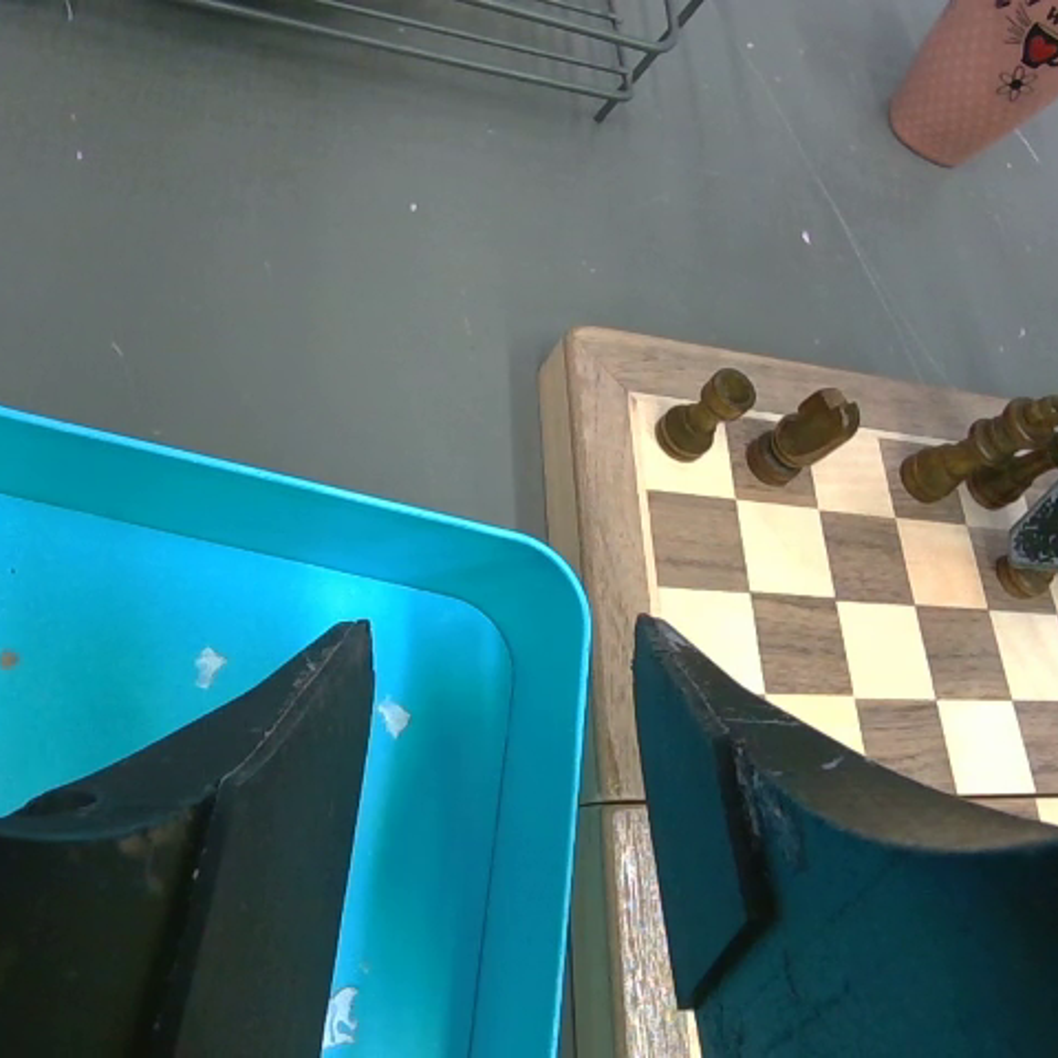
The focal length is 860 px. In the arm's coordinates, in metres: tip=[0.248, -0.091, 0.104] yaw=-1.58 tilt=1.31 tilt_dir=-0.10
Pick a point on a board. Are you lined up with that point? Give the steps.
Board: at (847, 600)
Spot straight below the gripper: (389, 735)
Error right in the image: about 0.134 m
Error up in the image: about 0.045 m
Image right, in the arm's axes = (cos(yaw), sin(yaw)) = (cos(-1.58), sin(-1.58)) = (-0.009, -1.000)
Image up, in the arm's axes = (-sin(yaw), cos(yaw)) = (1.000, -0.009)
Move = error right * image right + error up * image up = 0.134 * (-0.009, -1.000) + 0.045 * (1.000, -0.009) = (0.044, -0.134) m
Goal = tip + move = (0.248, -0.091) + (0.044, -0.134) = (0.292, -0.225) m
Length of the move = sqrt(0.044^2 + (-0.134)^2) = 0.141 m
Lined up (within 0.02 m)? 0.141 >= 0.02, so no
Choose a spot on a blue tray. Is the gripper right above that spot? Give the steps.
Blue tray: at (20, 594)
Spot straight below the gripper: (389, 735)
Error right in the image: about -0.095 m
Error up in the image: about 0.028 m
Image right, in the arm's axes = (cos(yaw), sin(yaw)) = (cos(-1.58), sin(-1.58)) = (-0.009, -1.000)
Image up, in the arm's axes = (-sin(yaw), cos(yaw)) = (1.000, -0.009)
Move = error right * image right + error up * image up = -0.095 * (-0.009, -1.000) + 0.028 * (1.000, -0.009) = (0.029, 0.095) m
Goal = tip + move = (0.248, -0.091) + (0.029, 0.095) = (0.277, 0.004) m
Length of the move = sqrt(0.029^2 + 0.095^2) = 0.099 m
Lined up (within 0.02 m)? 0.099 >= 0.02, so no
